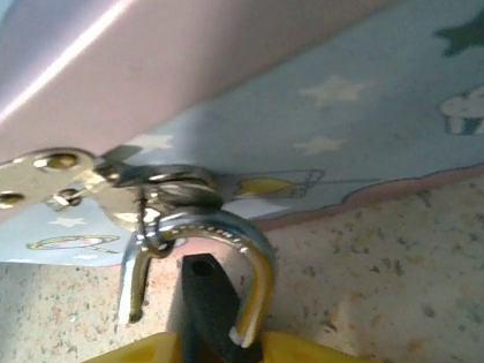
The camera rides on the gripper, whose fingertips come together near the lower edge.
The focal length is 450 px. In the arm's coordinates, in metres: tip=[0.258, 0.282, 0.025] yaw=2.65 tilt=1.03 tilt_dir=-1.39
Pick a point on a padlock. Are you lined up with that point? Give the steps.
Padlock: at (208, 305)
Where the gripper would land, going straight down: (221, 356)
Offset right in the image: about 0.001 m
Offset up in the image: about 0.011 m
Image right, in the arm's axes = (cos(yaw), sin(yaw)) = (cos(2.65), sin(2.65)) = (-0.882, 0.472)
Image up, in the arm's axes = (-sin(yaw), cos(yaw)) = (-0.472, -0.882)
Move = offset right * image right + offset up * image up = 0.001 * (-0.882, 0.472) + 0.011 * (-0.472, -0.882) = (-0.006, -0.009) m
Goal = tip + move = (0.258, 0.282) + (-0.006, -0.009) = (0.252, 0.273) m
Length of the move = sqrt((-0.006)^2 + (-0.009)^2) = 0.011 m
Lined up (within 0.02 m)? 0.011 < 0.02, so yes
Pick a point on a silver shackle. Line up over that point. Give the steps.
Silver shackle: at (242, 242)
Where the gripper would land, going straight down: (221, 356)
Offset right in the image: about 0.021 m
Offset up in the image: about 0.020 m
Image right, in the arm's axes = (cos(yaw), sin(yaw)) = (cos(2.65), sin(2.65)) = (-0.882, 0.472)
Image up, in the arm's axes = (-sin(yaw), cos(yaw)) = (-0.472, -0.882)
Move = offset right * image right + offset up * image up = 0.021 * (-0.882, 0.472) + 0.020 * (-0.472, -0.882) = (-0.028, -0.008) m
Goal = tip + move = (0.258, 0.282) + (-0.028, -0.008) = (0.230, 0.274) m
Length of the move = sqrt((-0.028)^2 + (-0.008)^2) = 0.029 m
Lined up already (within 0.02 m)? 0.029 >= 0.02, so no
